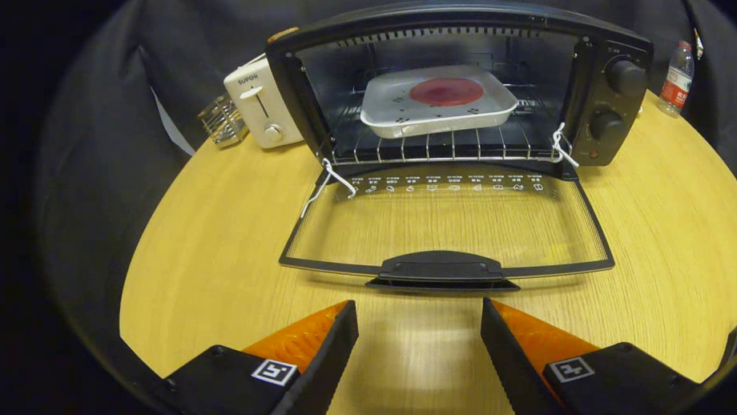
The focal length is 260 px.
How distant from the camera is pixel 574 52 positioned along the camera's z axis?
0.387 feet

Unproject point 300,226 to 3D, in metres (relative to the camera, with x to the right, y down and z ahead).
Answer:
(-0.062, 0.019, 0.232)

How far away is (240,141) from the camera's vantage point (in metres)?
0.46

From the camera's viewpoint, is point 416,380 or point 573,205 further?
point 573,205

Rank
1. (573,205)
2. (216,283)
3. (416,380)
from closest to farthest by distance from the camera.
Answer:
(416,380), (573,205), (216,283)

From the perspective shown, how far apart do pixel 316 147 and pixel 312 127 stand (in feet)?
0.08

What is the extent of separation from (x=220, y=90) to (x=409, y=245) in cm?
78.8

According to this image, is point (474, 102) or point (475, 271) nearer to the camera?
point (475, 271)

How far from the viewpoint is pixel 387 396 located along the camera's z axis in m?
0.15

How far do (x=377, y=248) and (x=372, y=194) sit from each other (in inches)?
2.82

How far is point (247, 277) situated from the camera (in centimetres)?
25.4

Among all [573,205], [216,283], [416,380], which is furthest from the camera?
[216,283]

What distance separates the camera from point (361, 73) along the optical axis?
12.89 inches

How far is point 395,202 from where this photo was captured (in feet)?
0.85

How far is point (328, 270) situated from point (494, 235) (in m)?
0.14

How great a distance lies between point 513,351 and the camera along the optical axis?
8.1cm

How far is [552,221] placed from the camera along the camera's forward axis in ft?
0.64

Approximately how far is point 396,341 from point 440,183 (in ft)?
0.57

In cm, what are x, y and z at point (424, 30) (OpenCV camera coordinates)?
(3.1, -14.0, 13.9)

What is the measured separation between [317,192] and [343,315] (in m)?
0.15

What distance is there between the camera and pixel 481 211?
22.3 cm

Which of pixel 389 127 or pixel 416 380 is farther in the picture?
pixel 389 127

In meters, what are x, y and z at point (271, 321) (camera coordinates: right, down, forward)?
(-0.096, 0.119, 0.213)
